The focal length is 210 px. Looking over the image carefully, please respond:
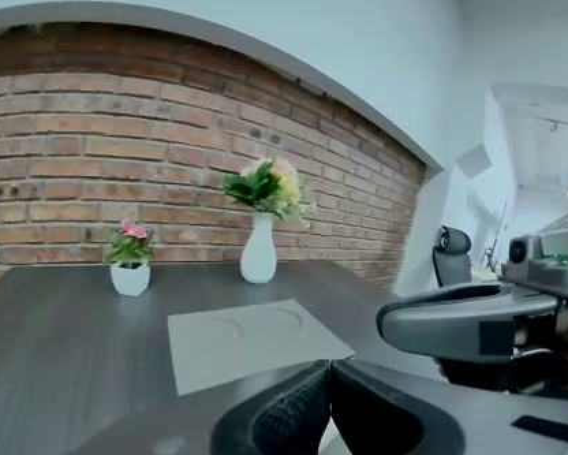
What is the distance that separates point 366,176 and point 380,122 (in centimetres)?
26.0

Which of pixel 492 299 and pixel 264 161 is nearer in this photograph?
pixel 492 299

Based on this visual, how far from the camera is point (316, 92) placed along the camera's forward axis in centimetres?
73.1

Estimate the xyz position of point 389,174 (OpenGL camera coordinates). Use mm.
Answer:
(560, 306, -1022)

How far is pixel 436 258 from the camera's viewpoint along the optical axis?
0.905 m

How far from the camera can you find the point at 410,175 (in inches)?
43.96

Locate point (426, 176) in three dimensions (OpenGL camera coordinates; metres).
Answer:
(0.930, 0.372, -1.174)

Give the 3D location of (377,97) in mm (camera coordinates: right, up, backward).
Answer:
(340, 523, -704)

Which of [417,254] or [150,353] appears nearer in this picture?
[150,353]

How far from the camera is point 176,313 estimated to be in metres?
0.381

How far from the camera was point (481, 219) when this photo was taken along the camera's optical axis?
5.934 feet

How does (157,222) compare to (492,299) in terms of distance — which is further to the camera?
(157,222)

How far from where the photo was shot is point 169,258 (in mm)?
620

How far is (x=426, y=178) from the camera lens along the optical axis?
117.6 cm

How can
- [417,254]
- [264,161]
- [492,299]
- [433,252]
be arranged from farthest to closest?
[417,254] > [433,252] > [264,161] > [492,299]

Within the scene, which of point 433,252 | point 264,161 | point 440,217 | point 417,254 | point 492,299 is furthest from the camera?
point 417,254

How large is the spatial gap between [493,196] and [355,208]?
2576 millimetres

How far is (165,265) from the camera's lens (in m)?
0.604

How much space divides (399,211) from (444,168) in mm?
423

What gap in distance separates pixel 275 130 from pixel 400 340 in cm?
73.2

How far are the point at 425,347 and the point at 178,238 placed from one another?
67.6 centimetres

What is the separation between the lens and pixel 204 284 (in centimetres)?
52.2

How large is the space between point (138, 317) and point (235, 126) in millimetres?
576
